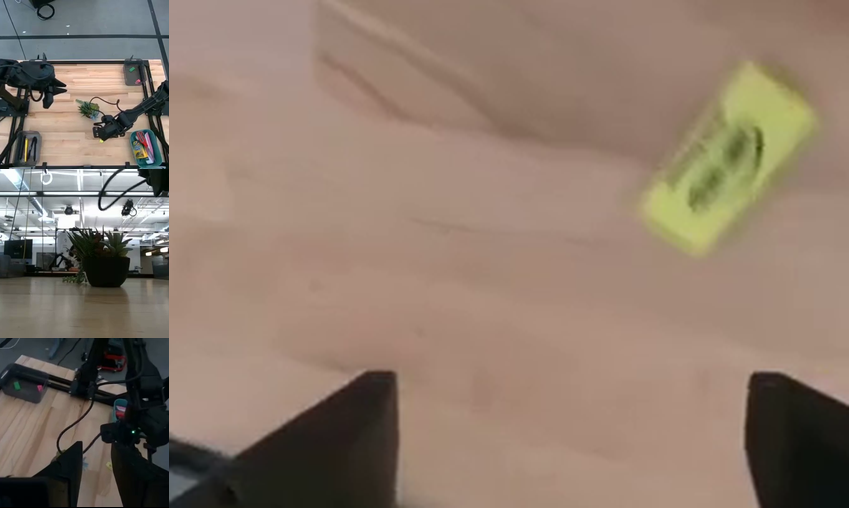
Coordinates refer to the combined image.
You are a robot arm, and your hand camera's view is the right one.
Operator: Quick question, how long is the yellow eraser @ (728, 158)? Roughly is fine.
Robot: 48 mm
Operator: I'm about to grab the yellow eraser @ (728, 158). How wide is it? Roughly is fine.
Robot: 22 mm
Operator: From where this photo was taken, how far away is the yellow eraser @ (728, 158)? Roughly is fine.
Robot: 194 mm
